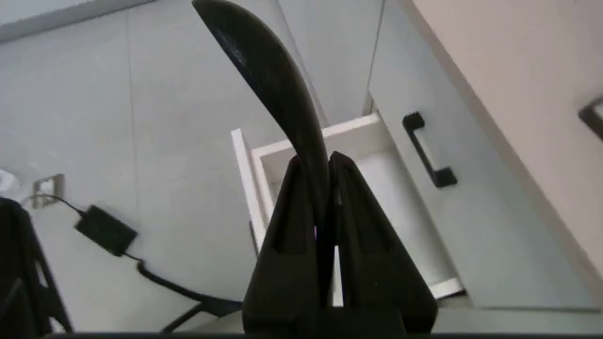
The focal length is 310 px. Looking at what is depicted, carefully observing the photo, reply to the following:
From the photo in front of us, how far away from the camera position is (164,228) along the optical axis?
3.450ft

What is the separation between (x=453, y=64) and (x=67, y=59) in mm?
1753

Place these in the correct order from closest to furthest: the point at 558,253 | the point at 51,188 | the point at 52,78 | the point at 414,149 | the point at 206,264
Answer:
the point at 558,253 < the point at 414,149 < the point at 206,264 < the point at 51,188 < the point at 52,78

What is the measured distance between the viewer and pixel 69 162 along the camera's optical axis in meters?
1.220

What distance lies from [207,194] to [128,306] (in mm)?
428

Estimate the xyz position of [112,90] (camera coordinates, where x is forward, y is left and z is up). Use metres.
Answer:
(1.319, 0.804, 0.343)

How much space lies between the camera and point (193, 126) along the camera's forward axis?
1180 mm

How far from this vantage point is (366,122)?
564mm

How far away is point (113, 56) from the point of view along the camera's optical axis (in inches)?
54.87

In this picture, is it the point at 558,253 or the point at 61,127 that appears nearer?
the point at 558,253

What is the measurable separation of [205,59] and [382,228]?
1.364 m

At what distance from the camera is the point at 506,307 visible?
32.7 cm

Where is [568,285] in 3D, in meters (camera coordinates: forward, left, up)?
(0.235, -0.209, -0.090)

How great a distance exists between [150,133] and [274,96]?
126.1cm

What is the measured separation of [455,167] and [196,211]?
897 millimetres

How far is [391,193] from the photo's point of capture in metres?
0.640

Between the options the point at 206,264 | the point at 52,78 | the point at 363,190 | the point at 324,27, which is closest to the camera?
the point at 363,190

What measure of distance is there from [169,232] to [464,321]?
911 millimetres

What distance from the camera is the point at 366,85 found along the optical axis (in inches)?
21.63

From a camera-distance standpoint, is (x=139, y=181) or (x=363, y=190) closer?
(x=363, y=190)

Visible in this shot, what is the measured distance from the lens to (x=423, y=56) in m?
0.338

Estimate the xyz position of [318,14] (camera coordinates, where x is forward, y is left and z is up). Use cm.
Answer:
(74.4, -5.0, 38.0)

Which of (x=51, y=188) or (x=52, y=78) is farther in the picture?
(x=52, y=78)
